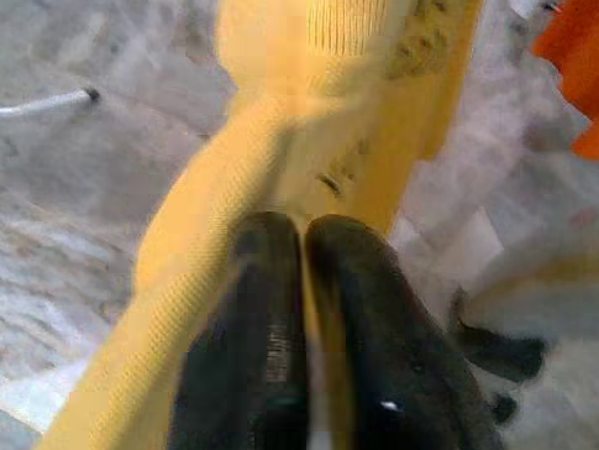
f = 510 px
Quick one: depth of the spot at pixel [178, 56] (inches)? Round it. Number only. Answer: 42
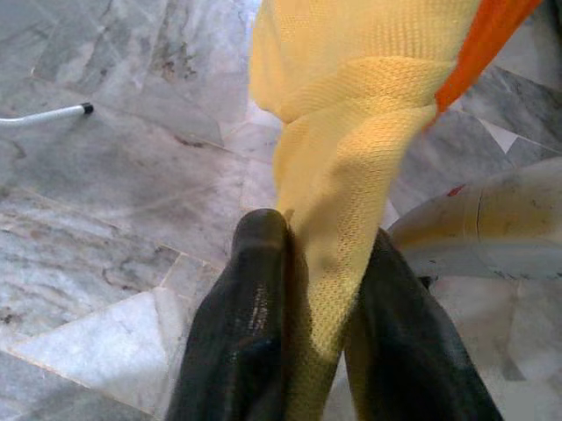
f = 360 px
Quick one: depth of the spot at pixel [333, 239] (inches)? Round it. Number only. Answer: 3
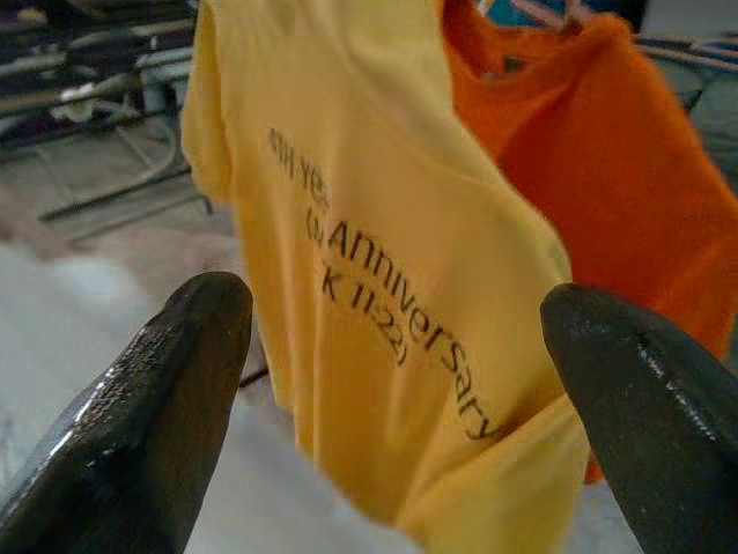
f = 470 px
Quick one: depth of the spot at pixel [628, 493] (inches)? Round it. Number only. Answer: 3
